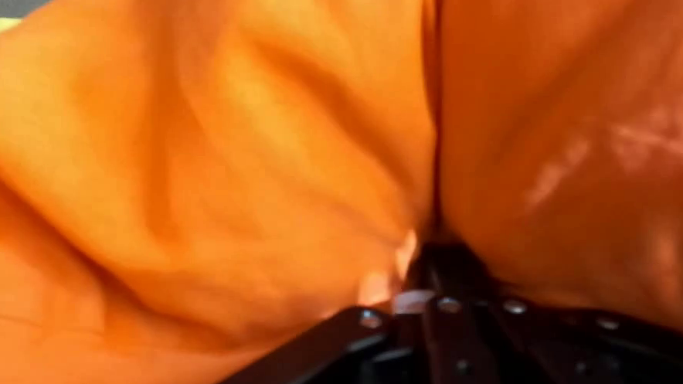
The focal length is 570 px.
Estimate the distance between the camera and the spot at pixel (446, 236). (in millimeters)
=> 158 millimetres
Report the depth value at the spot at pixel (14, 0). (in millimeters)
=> 1187 millimetres
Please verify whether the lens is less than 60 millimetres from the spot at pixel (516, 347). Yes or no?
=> no
